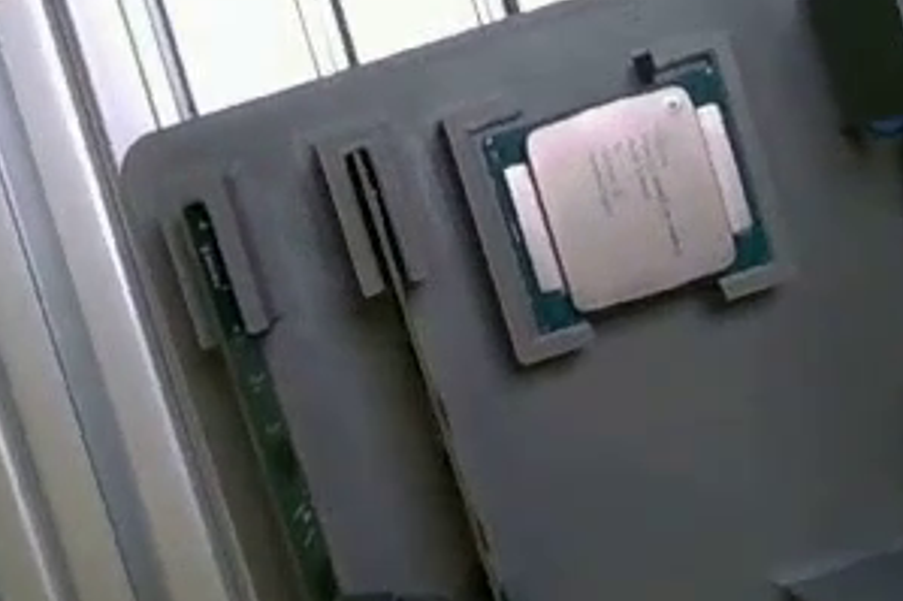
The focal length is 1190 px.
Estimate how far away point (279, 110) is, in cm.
27.4
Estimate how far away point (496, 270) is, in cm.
26.3
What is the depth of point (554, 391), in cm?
27.5
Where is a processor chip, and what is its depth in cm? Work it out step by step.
Pixel: (641, 215)
Endpoints: (604, 107), (663, 291)
Span in the image = √((663 − 604)² + (291 − 107)²) = 193 px
True span ≈ 4.2 cm
Depth = focal length × true span / span in the image = 1190 × 4.2 / 193 = 25.9 cm
